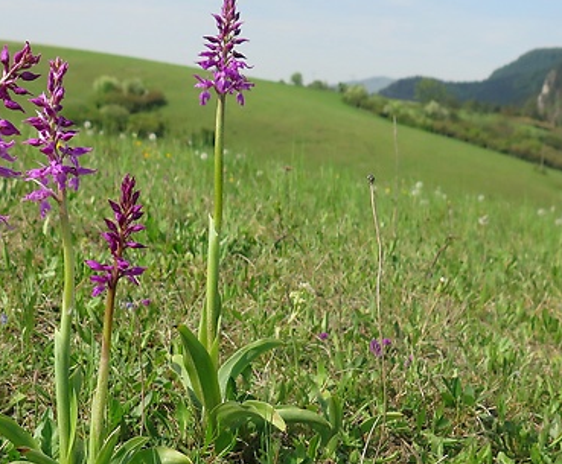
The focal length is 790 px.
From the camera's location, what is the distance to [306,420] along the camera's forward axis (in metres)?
3.45

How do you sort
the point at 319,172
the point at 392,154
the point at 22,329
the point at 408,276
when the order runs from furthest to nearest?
the point at 392,154, the point at 319,172, the point at 408,276, the point at 22,329

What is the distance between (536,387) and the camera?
4.66 metres

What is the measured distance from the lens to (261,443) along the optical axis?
355 centimetres

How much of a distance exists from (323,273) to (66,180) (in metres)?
3.17

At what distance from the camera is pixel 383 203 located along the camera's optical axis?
9.23 meters

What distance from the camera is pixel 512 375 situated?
4.68m

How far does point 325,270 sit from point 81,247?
1.71 metres

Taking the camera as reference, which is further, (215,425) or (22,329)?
(22,329)

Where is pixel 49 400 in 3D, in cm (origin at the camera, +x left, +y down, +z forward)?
(107, 78, 353)

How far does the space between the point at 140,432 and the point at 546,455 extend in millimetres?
2045

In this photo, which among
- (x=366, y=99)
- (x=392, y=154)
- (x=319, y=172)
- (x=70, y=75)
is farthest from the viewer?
(x=366, y=99)

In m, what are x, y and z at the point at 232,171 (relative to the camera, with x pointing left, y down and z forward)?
(0.55, -0.68, 8.81)

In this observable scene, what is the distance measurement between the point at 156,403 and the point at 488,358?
6.92 feet

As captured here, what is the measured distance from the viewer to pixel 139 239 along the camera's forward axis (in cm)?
559

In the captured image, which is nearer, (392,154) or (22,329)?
(22,329)

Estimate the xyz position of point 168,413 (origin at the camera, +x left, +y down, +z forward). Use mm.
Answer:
(532, 856, 3650)

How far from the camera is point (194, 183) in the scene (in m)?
7.62

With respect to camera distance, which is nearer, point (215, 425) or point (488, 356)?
point (215, 425)

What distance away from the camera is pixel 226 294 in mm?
4807

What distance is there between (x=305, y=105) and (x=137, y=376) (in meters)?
22.3

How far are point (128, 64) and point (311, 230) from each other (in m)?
30.9

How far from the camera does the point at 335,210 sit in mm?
7585
